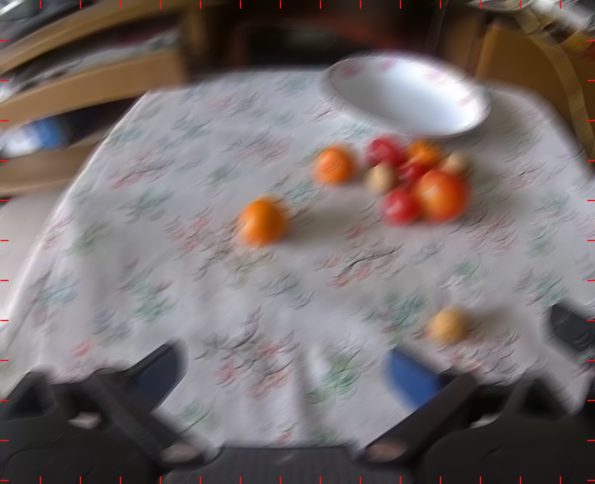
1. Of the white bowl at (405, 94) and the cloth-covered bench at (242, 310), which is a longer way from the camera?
The white bowl, it's more distant.
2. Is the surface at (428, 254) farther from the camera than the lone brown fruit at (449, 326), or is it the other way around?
The surface at (428, 254) is more distant.
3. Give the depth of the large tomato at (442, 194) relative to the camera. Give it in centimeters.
About 24.5 centimetres from the camera.
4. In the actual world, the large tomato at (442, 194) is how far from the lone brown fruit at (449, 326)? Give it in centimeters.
It's about 10.2 centimetres.
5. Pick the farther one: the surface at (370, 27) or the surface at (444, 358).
The surface at (370, 27) is the farther one.
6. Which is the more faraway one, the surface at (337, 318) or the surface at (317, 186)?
My answer is the surface at (317, 186).
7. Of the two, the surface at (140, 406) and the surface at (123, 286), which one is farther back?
The surface at (123, 286) is the more distant one.
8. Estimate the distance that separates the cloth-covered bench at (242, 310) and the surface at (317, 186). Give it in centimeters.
Around 13.0 centimetres.
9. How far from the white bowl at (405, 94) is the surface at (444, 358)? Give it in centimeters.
I get 31.5 centimetres.
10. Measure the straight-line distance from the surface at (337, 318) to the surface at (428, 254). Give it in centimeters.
Roughly 9.2 centimetres.
